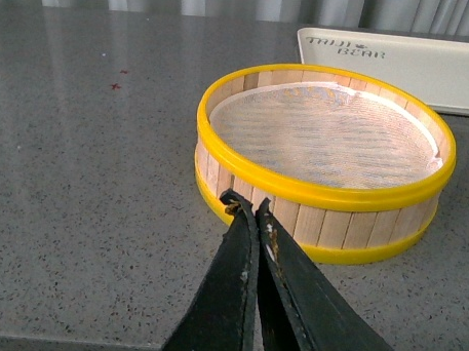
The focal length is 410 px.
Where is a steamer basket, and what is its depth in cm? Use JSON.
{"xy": [339, 225], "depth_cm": 27.9}
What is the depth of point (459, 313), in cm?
26.9
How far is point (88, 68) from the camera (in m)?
0.57
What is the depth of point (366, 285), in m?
0.28
